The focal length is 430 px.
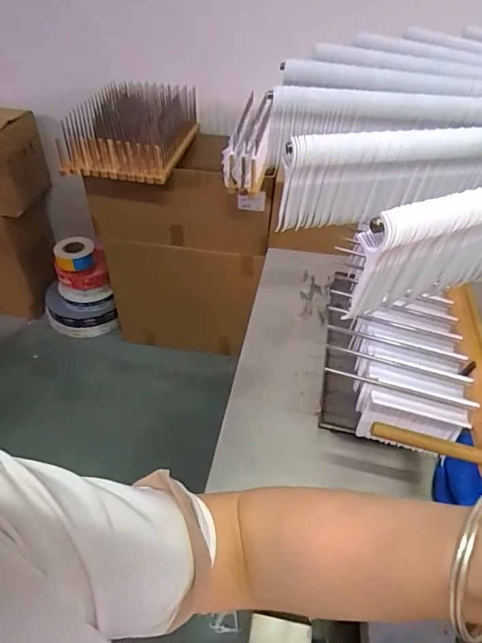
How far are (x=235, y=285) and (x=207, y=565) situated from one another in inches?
57.33

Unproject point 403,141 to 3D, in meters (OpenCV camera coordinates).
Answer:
(0.111, -0.123, 0.295)

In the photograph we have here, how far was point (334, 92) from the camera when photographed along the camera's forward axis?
35.6 cm

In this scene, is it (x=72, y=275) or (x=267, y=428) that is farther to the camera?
(x=72, y=275)

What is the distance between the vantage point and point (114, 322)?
1940 millimetres

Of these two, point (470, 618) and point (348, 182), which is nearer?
point (470, 618)

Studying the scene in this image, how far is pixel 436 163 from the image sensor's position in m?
0.311

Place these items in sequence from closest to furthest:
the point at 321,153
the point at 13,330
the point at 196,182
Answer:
the point at 321,153 < the point at 196,182 < the point at 13,330

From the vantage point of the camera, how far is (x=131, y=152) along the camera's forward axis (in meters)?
1.287

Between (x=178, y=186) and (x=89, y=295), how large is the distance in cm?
72.5

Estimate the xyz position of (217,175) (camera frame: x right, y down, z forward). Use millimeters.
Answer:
(-73, -454, 1345)

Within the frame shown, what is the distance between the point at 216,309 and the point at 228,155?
702 mm

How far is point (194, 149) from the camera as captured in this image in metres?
1.626

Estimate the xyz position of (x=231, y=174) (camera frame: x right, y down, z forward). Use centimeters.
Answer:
(-2.6, -41.8, 123.2)

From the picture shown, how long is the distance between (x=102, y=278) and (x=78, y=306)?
207 mm

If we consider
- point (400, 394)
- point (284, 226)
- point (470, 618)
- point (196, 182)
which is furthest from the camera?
point (196, 182)

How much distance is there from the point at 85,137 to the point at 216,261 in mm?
589

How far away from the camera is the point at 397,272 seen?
0.238 meters

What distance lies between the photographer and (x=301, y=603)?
263mm

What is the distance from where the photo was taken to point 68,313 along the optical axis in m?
1.938

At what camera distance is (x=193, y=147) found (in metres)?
1.628

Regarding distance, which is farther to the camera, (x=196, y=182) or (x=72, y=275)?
(x=72, y=275)

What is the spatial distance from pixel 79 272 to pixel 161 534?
169.5 centimetres
